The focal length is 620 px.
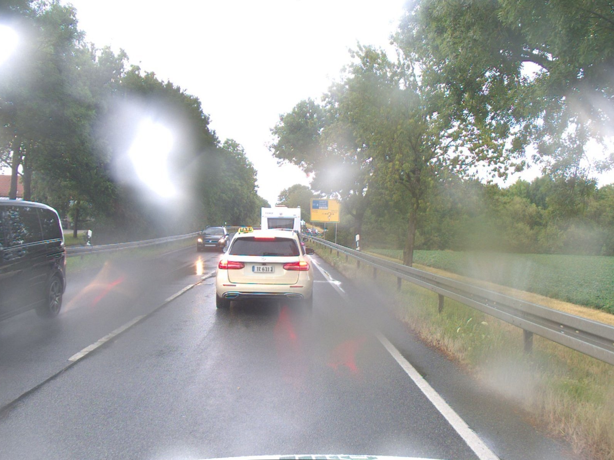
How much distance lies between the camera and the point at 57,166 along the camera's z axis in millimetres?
34916

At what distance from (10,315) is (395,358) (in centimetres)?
518

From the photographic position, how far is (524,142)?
47.9ft

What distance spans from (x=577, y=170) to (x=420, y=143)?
16.7m

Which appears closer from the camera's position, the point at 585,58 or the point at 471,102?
the point at 585,58

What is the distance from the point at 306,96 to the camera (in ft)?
146

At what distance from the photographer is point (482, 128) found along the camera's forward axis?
15.4m

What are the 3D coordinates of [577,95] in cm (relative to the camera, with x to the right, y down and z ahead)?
(379, -181, 876)

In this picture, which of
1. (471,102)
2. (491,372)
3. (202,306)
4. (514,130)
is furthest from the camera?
(471,102)

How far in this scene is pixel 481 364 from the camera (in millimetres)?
6981

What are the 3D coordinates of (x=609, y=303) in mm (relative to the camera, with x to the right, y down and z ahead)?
(11101, 2549, 22954)

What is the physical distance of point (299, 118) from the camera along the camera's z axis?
43556mm

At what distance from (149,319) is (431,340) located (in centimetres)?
474

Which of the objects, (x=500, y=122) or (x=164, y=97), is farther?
(x=164, y=97)

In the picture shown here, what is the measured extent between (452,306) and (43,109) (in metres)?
21.6

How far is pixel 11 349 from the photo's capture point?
7.97 meters

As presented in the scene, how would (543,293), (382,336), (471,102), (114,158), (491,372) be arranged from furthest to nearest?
(114,158)
(543,293)
(471,102)
(382,336)
(491,372)

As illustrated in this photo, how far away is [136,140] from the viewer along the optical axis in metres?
35.2

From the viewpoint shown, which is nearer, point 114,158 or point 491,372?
point 491,372

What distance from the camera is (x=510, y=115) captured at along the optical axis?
13218 mm

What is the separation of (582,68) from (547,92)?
1.10 m

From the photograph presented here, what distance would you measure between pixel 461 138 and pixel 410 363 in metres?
22.6

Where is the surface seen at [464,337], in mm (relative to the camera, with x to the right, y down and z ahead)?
(2196, 1435, 8694)
